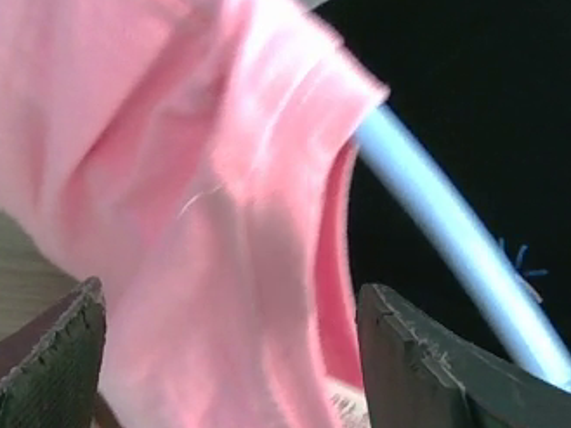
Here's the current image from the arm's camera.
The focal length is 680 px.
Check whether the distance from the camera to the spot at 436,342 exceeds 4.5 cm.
Yes
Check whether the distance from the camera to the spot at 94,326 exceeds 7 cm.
Yes
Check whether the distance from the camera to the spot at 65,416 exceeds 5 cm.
Yes
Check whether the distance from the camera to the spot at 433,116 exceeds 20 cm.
Yes
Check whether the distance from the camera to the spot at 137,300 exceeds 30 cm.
No
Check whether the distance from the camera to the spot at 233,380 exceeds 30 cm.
No
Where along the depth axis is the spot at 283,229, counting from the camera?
16.0 cm
